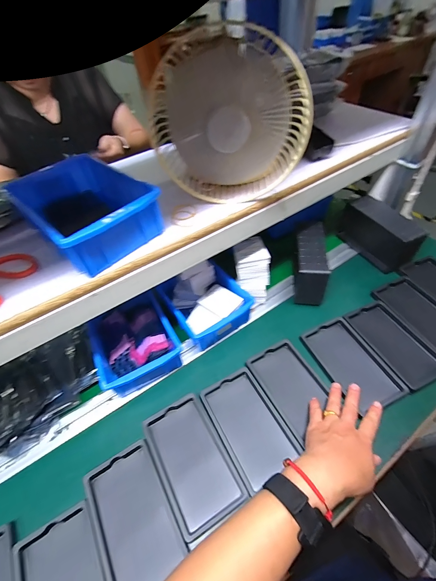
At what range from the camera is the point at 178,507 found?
351 mm

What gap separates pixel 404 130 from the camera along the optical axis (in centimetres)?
52.1

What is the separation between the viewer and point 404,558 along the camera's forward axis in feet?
2.09

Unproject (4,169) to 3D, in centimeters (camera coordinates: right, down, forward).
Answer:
(-59.5, -33.7, 75.8)

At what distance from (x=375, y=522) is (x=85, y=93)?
55.39 inches

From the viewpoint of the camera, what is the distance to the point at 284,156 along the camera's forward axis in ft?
1.27

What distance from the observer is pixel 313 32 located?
0.61m

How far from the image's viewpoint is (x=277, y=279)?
63.0 cm

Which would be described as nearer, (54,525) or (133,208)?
(133,208)

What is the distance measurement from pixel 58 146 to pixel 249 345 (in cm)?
77.9

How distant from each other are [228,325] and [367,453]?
271mm

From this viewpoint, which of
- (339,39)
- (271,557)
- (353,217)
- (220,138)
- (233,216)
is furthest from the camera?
(339,39)

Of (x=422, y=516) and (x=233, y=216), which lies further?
(x=422, y=516)

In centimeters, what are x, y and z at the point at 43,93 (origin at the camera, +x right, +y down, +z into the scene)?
(-47.1, -53.1, 73.2)

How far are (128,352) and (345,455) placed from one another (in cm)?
35.9

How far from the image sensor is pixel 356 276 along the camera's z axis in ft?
2.13

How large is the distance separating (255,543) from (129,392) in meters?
0.28

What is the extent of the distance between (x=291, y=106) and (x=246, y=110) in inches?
2.30

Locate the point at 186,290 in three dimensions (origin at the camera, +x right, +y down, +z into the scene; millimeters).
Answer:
(-66, 0, 563)

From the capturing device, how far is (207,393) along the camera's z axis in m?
0.45

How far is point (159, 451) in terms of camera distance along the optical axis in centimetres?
39.6

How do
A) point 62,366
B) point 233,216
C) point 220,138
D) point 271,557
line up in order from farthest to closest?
point 62,366, point 233,216, point 220,138, point 271,557
